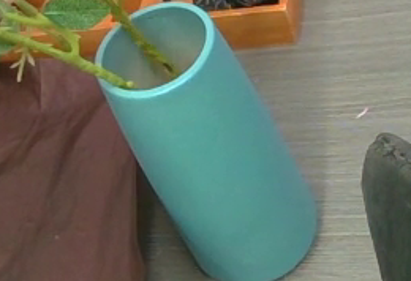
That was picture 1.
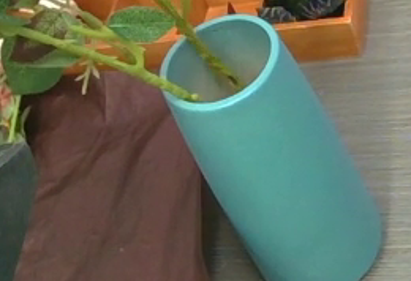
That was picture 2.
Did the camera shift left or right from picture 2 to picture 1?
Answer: right
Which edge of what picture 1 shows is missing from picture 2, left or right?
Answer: right
